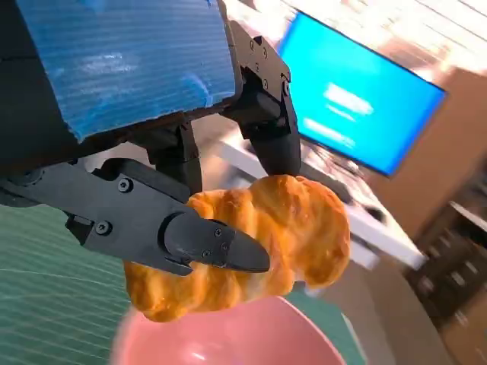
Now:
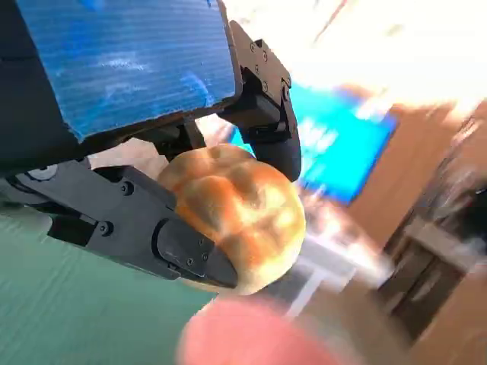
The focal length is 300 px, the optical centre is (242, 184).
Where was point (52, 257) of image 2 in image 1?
[37, 219]
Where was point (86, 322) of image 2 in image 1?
[56, 290]
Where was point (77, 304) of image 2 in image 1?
[51, 271]
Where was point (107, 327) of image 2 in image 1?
[79, 298]
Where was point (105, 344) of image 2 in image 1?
[71, 317]
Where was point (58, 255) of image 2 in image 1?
[44, 217]
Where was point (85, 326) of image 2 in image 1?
[54, 295]
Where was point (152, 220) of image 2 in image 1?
on the gripper
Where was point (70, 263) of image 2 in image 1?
[55, 227]
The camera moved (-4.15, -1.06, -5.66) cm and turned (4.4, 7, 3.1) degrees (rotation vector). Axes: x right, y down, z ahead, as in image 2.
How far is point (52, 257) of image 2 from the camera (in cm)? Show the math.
Same point in image 1: (37, 219)
Lens distortion: small
Without the rotation = (37, 219) rotated by (-4.4, -7, -3.1) degrees = (-22, 261)
Shift in x = -22 - 52 = -74 px
Pixels from centre = -22 - 242 = -264 px
Depth = (focal length · move right - pixels from centre · move ahead) / shift = (300 · (-4.15) - (-264) · (-5.66)) / (-74) = (-1245 - 1494.24) / (-74) = -2739.24 / (-74) = 37.0 cm
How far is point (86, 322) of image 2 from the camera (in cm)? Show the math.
Same point in image 1: (56, 290)
Lens distortion: small
Without the rotation = (56, 290) rotated by (-4.4, -7, -3.1) degrees = (1, 340)
Shift in x = 1 - 86 = -85 px
Pixels from centre = 1 - 242 = -241 px
Depth = (focal length · move right - pixels from centre · move ahead) / shift = (300 · (-4.15) - (-241) · (-5.66)) / (-85) = (-1245 - 1364.06) / (-85) = -2609.06 / (-85) = 30.7 cm
